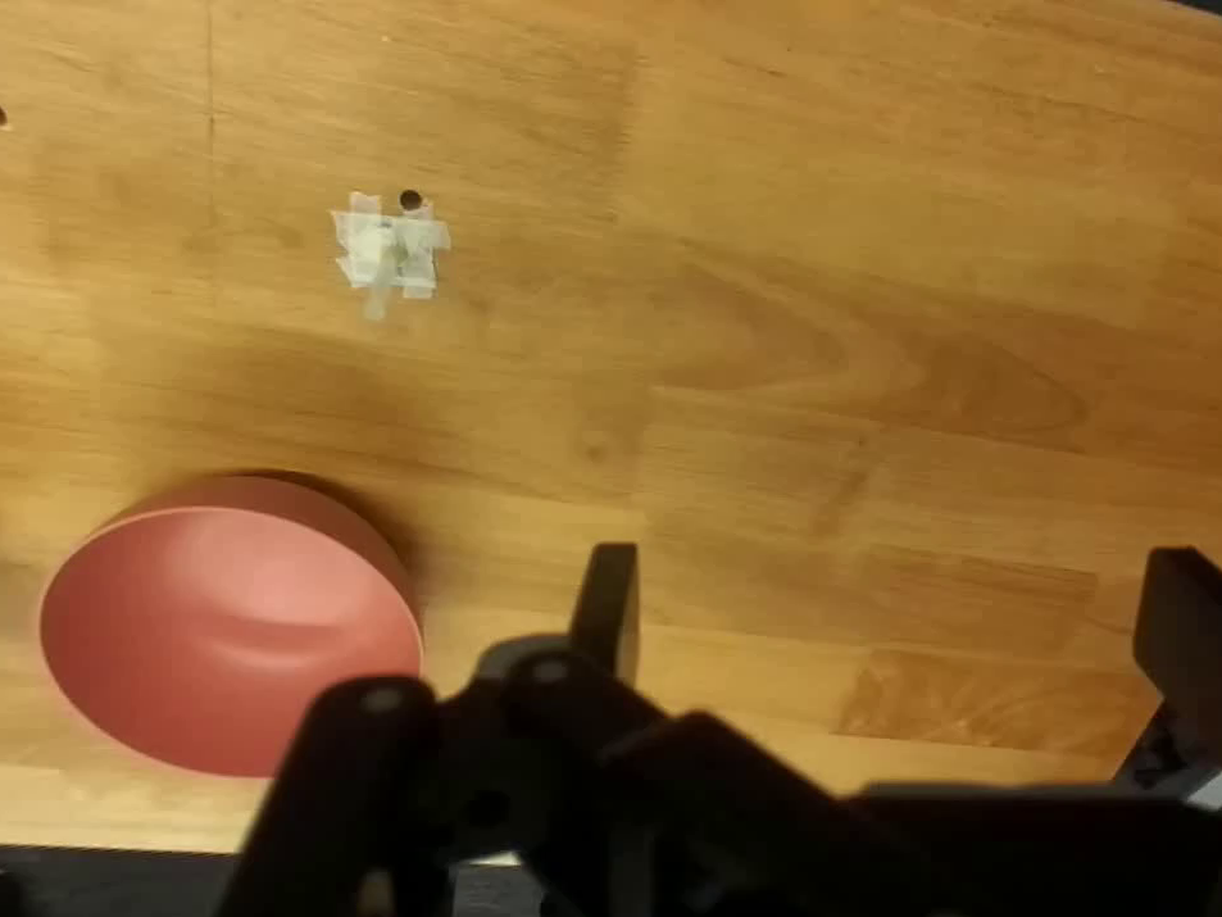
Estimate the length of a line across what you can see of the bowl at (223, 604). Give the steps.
Real span ≈ 16.7 cm
Edge pixels: (88, 718), (368, 525)
Apparent span = √((368 - 88)² + (718 - 525)²) = 340 px
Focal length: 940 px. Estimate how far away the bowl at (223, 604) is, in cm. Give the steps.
Distance from the camera = focal length · real span / apparent span = 940 · 16.7 / 340 = 46.2 cm
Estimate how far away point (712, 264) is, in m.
0.44
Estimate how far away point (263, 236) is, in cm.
40.9
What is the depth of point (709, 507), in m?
0.51
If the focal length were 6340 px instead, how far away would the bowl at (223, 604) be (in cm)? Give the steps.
Distance from the camera = focal length · real span / apparent span = 6340 · 16.7 / 340 = 311.4 cm
